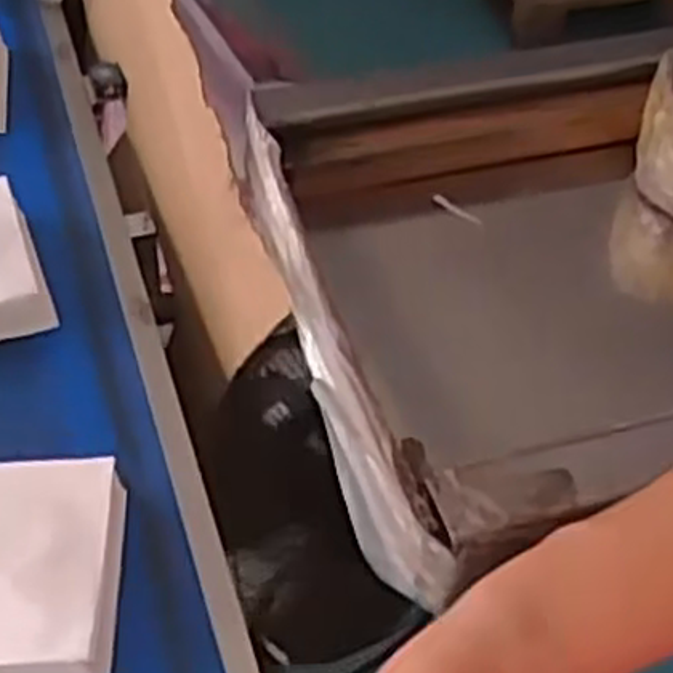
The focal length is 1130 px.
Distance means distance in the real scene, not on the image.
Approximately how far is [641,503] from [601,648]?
5.4 centimetres

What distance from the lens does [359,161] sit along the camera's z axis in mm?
652

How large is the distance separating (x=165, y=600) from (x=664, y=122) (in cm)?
37.4

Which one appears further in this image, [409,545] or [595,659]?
[409,545]

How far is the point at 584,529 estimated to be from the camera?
419 mm

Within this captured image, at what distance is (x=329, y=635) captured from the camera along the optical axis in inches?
51.35

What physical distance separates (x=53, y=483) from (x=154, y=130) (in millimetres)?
283

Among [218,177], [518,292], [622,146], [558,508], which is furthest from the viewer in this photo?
[518,292]

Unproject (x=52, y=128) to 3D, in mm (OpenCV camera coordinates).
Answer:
(-198, -145, 778)

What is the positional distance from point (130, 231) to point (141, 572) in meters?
0.261

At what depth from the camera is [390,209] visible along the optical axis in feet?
2.273

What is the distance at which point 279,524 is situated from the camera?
48.27 inches

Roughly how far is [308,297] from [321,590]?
793mm

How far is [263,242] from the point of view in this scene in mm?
596

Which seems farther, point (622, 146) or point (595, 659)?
point (622, 146)

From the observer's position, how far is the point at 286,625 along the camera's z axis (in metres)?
1.291

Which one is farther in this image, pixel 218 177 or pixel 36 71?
pixel 36 71

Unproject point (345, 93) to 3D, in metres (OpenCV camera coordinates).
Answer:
(0.005, -0.140, 0.641)

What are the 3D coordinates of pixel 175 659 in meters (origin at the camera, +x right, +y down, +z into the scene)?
(-0.069, 0.137, 0.502)

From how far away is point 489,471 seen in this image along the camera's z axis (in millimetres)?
472

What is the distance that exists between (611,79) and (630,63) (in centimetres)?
1.8

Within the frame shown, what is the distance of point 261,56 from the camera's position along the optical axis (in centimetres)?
179.0

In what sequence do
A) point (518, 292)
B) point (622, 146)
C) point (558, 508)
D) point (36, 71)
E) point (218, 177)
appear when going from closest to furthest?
1. point (558, 508)
2. point (218, 177)
3. point (622, 146)
4. point (36, 71)
5. point (518, 292)
